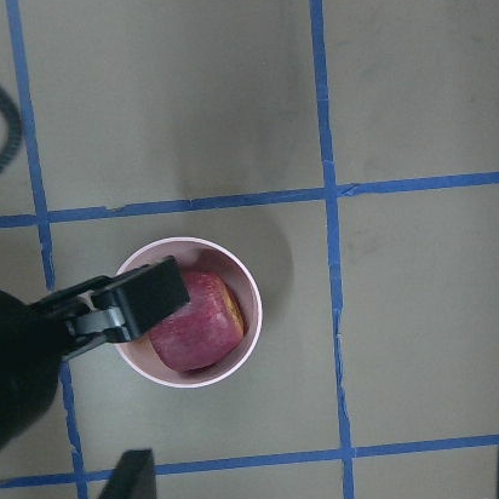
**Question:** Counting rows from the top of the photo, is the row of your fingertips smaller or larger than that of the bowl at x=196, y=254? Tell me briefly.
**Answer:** The row number is larger for the fingertips.

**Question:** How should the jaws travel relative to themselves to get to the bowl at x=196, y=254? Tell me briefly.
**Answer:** Approximately 83 mm left, 29 mm up and 301 mm forward.

